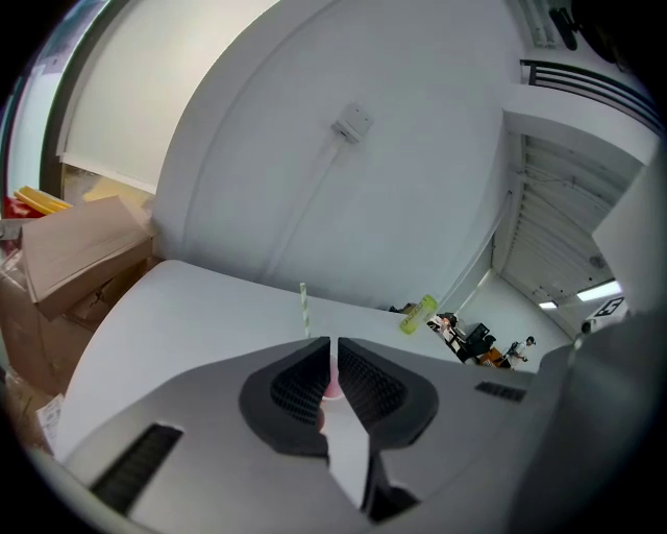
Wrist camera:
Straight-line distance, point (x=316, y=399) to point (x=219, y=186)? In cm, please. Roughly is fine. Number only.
43

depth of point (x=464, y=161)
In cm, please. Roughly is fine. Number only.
58

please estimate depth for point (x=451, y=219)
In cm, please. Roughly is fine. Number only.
80

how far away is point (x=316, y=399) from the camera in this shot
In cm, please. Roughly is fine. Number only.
8

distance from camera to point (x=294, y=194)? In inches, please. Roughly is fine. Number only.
15

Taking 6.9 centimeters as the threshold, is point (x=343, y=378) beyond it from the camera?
yes

